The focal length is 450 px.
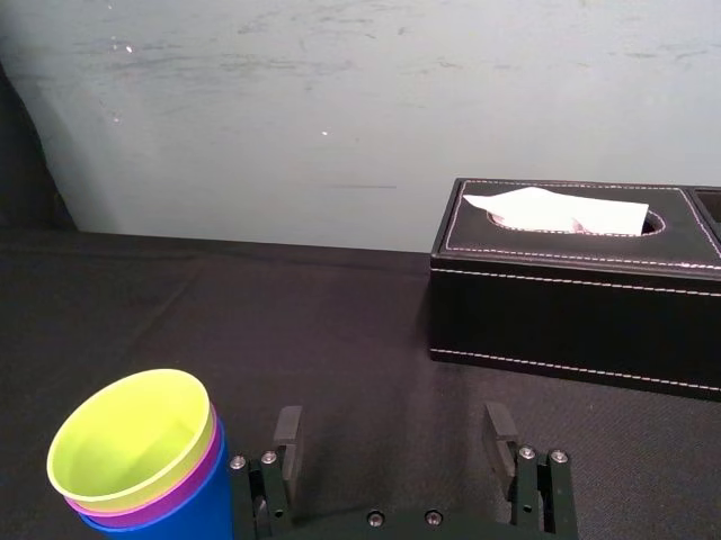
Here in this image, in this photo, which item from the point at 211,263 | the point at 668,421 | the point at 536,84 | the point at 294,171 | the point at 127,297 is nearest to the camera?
the point at 668,421

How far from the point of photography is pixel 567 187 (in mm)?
332

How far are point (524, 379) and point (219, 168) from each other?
2.175 feet

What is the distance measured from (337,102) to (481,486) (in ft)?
1.870

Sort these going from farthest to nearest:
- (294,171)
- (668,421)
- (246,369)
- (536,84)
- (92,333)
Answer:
(294,171) → (536,84) → (92,333) → (246,369) → (668,421)

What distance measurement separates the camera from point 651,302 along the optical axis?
258 mm

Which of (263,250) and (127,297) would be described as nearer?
(127,297)

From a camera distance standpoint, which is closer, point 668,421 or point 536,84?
point 668,421

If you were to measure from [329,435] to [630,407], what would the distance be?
0.199 metres

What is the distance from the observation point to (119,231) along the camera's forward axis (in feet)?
3.151

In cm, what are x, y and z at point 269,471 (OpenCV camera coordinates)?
(-3.2, 6.5, 14.7)

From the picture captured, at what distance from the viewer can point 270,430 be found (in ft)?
0.992

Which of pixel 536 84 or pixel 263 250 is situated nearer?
pixel 263 250

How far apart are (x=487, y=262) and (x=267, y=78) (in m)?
0.543

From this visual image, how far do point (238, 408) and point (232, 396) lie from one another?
0.53 inches

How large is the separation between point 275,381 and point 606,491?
0.745 ft

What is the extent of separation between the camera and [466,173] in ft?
2.197

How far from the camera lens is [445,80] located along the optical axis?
23.72 inches

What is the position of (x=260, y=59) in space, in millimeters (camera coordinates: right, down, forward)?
(-156, -327, 659)

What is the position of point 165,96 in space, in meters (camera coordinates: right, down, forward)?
(-0.336, -0.305, 0.740)

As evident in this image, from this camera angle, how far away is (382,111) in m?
0.651

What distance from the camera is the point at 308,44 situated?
2.060 feet

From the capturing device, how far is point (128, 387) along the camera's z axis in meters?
0.206
